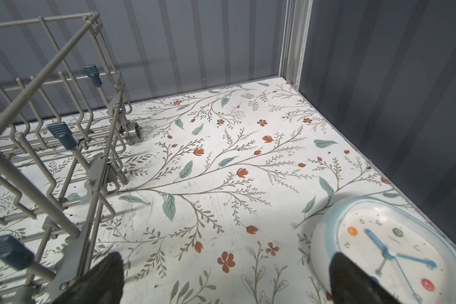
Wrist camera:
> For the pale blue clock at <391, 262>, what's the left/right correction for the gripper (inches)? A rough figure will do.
Probably 5 inches right.
